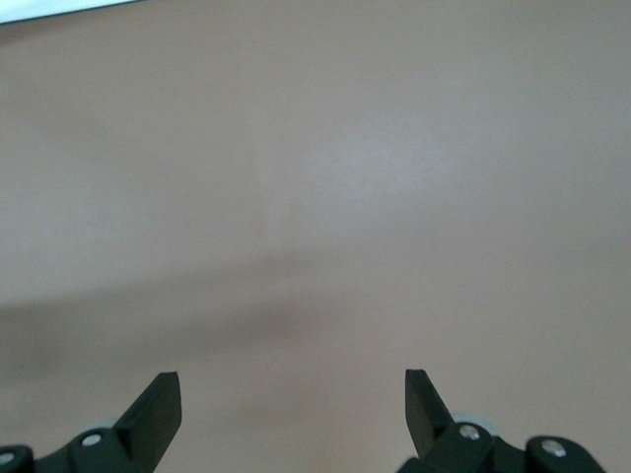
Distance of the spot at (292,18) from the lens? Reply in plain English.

Estimated at 55.9 cm.

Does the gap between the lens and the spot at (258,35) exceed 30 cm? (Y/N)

Y.

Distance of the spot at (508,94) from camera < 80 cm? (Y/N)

Y.

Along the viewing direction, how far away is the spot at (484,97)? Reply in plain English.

Roughly 56.1 cm.

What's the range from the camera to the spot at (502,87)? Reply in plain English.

The depth is 55.9 cm.

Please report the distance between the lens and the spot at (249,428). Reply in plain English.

Somewhere near 61.6 cm.

